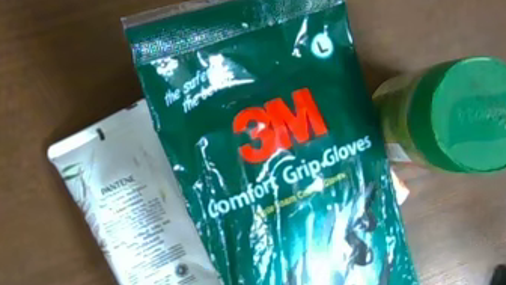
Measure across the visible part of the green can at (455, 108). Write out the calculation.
Physical span ≈ 6.3 cm
Endpoints: (444, 62), (472, 173)
Span in the image = √((472 - 444)² + (173 - 62)²) = 114 px
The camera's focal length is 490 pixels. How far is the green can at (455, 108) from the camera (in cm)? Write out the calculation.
Distance from the camera = focal length · physical span / span in the image = 490 · 6.3 / 114 = 27.1 cm
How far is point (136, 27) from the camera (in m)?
0.240
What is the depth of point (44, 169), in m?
0.312
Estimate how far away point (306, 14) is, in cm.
29.0
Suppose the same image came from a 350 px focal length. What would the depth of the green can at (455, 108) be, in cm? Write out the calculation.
Distance from the camera = focal length · physical span / span in the image = 350 · 6.3 / 114 = 19.3 cm
